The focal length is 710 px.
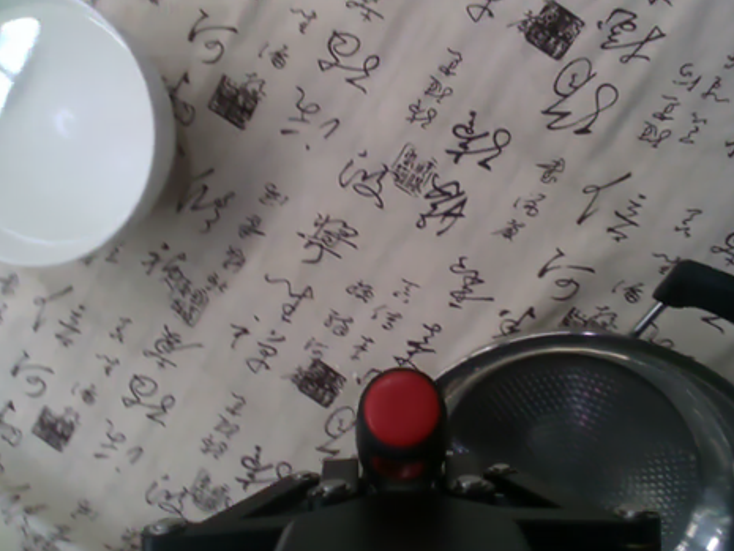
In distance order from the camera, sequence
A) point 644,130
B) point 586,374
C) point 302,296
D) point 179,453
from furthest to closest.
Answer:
point 179,453 → point 302,296 → point 586,374 → point 644,130

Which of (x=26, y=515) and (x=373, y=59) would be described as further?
(x=26, y=515)

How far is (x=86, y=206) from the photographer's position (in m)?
0.54

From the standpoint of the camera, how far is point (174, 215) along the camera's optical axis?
0.56 m

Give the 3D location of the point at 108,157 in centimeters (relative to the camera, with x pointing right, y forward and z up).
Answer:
(-18.9, 53.7, 8.7)

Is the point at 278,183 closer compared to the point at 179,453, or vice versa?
the point at 278,183

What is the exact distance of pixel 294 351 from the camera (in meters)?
0.56

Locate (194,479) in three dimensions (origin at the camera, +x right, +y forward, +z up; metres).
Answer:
(-0.138, 0.590, -0.164)

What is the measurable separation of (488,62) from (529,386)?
0.23 metres

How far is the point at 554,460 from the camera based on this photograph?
1.751 feet

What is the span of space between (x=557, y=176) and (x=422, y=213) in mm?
100

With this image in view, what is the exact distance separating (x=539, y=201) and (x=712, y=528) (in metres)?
0.27

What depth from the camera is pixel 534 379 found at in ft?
1.70

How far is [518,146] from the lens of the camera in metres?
0.50

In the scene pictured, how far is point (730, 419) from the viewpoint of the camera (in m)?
0.44

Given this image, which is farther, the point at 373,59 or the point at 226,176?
the point at 226,176

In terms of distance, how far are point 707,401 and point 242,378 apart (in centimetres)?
34.0

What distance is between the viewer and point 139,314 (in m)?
0.58

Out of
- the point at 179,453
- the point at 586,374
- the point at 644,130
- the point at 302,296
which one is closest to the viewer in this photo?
the point at 644,130

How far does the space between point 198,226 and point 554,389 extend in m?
0.30

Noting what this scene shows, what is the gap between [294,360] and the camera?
558 mm

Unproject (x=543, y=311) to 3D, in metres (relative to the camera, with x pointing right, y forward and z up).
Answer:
(0.128, 0.511, -0.026)

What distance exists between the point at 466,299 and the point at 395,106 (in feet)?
0.49
